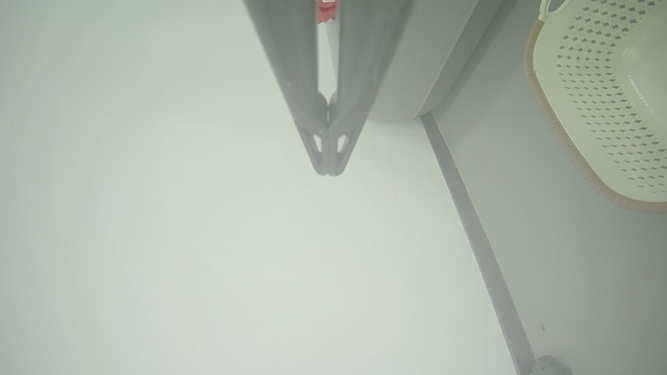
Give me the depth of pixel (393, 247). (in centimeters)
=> 64.1 centimetres
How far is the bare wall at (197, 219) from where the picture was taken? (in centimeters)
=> 61.4 centimetres
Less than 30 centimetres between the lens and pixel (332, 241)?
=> nope
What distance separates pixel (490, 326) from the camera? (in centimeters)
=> 56.8 centimetres
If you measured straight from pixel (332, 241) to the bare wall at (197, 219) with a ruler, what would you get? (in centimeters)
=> 33.1 centimetres
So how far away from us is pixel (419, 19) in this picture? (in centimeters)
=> 53.6 centimetres
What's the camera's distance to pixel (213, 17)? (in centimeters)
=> 104.5 centimetres
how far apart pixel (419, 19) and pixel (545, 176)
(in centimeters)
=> 42.5 centimetres
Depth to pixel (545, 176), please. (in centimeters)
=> 51.5 centimetres
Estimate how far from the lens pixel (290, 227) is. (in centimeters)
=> 63.4 centimetres
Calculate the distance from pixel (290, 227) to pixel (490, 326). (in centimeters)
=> 52.1 centimetres
